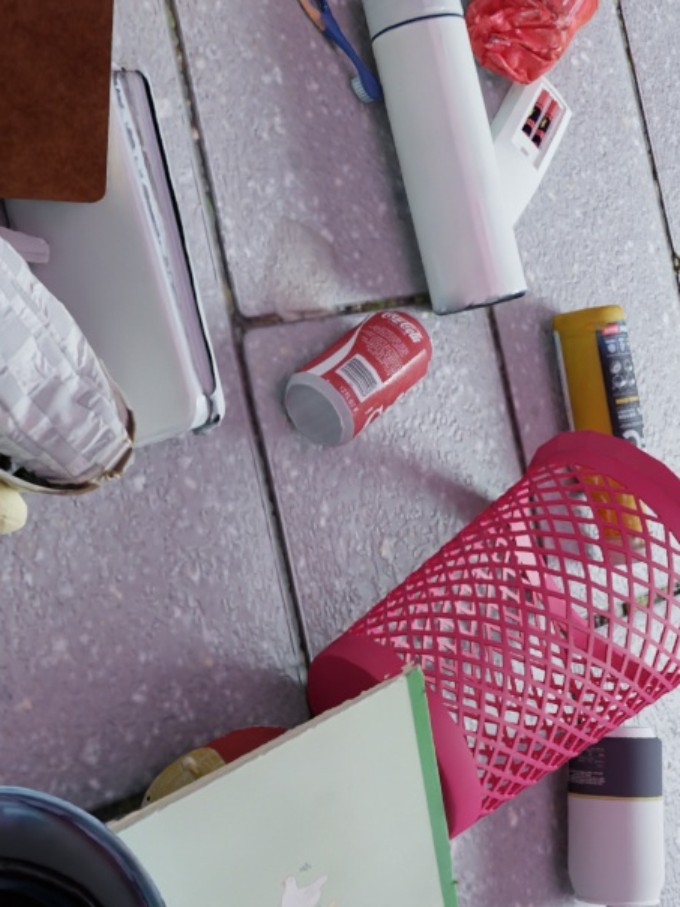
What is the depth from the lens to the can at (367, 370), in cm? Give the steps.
Opposite edges: (294, 428), (425, 327)
Physical size parallel to the image plane: about 10.3 cm
Size in the image = sqrt((425 - 294)^2 + (428 - 327)^2) = 165 px
Focal length: about 1380 px
Distance from the camera = focal length * physical size / size in the image = 1380 * 10.3 / 165 = 86.1 cm
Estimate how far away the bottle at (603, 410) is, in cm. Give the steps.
Opposite edges: (584, 309), (630, 550)
Physical size parallel to the image plane: about 17.9 cm
Size in the image = sqrt((630 - 584)^2 + (550 - 309)^2) = 245 px
Distance from the camera = focal length * physical size / size in the image = 1380 * 17.9 / 245 = 100.8 cm
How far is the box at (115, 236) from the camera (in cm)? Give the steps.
Opposite edges: (112, 70), (200, 432)
Physical size parallel to the image plane: about 20.7 cm
Size in the image = sqrt((200 - 112)^2 + (432 - 70)^2) = 373 px
Distance from the camera = focal length * physical size / size in the image = 1380 * 20.7 / 373 = 76.6 cm
